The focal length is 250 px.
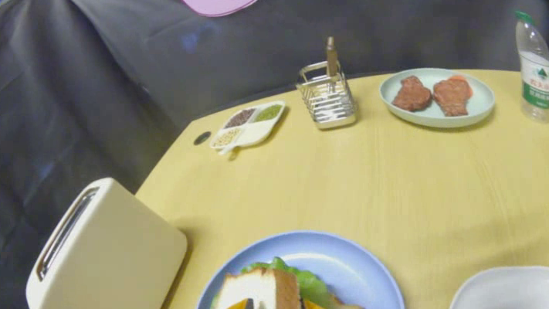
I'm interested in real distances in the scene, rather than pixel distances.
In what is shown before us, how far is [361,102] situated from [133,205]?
42.6 centimetres

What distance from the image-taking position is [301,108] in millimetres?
537

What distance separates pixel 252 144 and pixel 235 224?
0.209m

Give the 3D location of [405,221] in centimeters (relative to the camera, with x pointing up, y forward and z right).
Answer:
(-7.4, 23.2, 13.9)

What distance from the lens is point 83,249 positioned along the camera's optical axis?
18.7cm

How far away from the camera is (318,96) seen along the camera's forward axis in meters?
0.405

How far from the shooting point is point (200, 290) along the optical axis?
248mm

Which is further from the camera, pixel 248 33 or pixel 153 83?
pixel 153 83

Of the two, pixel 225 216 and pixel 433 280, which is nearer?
pixel 433 280

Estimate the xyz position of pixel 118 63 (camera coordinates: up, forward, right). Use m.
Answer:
(0.396, 0.705, -0.526)

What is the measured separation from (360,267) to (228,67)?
668mm

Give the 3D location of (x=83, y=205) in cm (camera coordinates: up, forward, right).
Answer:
(-5.5, 23.7, -23.2)

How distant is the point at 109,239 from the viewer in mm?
218

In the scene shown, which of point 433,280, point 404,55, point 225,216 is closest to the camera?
point 433,280

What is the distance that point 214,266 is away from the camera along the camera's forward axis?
274 mm

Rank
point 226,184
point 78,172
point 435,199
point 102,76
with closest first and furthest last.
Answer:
point 435,199
point 226,184
point 78,172
point 102,76

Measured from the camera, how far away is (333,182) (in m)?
0.324

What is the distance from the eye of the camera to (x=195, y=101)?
77.8 cm

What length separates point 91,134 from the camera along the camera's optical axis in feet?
2.108

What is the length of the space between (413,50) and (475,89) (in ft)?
0.735

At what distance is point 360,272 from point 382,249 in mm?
43

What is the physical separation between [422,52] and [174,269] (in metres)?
0.707

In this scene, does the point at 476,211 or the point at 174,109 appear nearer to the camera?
the point at 476,211
